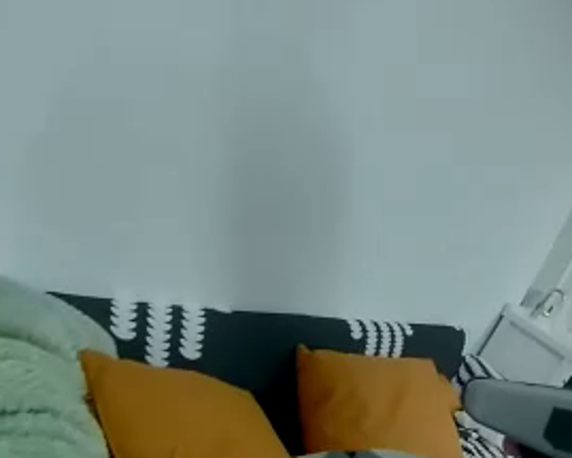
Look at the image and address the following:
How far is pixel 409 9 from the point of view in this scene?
675 mm

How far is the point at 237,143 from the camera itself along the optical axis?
0.631 metres

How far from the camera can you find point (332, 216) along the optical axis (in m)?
0.781

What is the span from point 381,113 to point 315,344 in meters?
0.596

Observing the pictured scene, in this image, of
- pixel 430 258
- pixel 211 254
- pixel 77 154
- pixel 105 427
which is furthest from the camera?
pixel 430 258

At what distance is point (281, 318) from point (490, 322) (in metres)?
1.367

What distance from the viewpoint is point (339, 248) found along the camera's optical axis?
0.823 metres

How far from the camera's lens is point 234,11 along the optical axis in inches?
21.54

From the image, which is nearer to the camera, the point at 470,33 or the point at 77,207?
the point at 77,207

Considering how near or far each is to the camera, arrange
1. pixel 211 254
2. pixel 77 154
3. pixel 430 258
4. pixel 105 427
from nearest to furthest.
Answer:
pixel 105 427
pixel 77 154
pixel 211 254
pixel 430 258

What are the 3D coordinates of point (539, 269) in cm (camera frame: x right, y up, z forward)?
(152.4, -18.8, 157.7)

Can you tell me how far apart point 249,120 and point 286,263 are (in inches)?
12.81

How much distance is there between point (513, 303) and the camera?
156.6 centimetres

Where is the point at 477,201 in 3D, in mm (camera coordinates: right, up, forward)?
(672, 122, 1033)

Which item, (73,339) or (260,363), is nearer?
(73,339)

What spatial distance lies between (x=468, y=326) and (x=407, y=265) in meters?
0.746

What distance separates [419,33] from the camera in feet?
2.322

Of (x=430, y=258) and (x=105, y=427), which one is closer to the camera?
(x=105, y=427)

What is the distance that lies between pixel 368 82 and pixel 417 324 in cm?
83.8

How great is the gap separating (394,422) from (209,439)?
19.36 inches

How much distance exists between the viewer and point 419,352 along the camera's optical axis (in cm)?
103.8

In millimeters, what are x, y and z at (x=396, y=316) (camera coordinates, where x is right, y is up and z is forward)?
(380, -297, 1039)

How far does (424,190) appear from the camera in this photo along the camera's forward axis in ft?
2.918
